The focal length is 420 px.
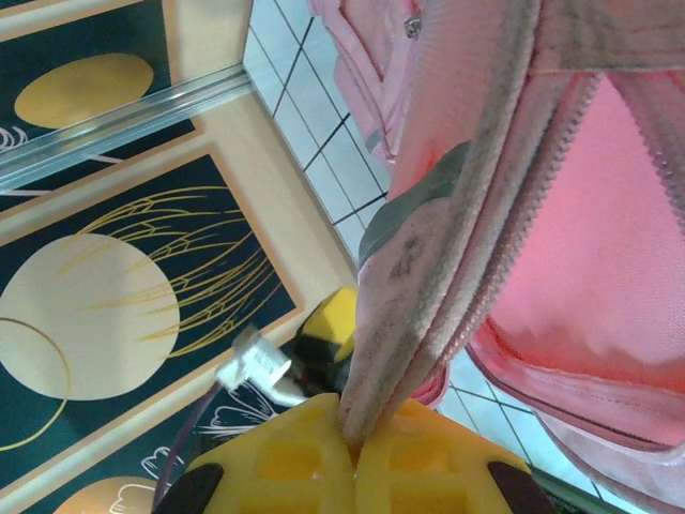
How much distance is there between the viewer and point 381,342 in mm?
73

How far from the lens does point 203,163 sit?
716 millimetres

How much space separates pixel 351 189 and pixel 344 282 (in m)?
0.240

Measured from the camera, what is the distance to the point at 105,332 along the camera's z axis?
0.652 m

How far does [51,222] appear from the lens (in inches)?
25.09

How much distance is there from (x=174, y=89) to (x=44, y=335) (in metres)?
0.428

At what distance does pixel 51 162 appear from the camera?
2.060ft

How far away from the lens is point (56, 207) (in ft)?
2.101

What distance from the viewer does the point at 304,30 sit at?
471mm

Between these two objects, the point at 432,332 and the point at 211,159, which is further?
the point at 211,159

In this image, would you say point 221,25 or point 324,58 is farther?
point 221,25

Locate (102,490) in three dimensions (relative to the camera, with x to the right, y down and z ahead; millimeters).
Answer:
(-363, 347, 633)

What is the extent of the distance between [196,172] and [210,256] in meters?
0.143

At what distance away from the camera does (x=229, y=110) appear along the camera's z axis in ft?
2.412

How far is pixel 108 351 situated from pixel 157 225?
0.211 m

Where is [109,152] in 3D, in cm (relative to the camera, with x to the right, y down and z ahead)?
(-37.1, -17.4, 67.0)

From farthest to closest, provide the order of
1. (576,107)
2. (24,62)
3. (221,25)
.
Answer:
(221,25), (24,62), (576,107)
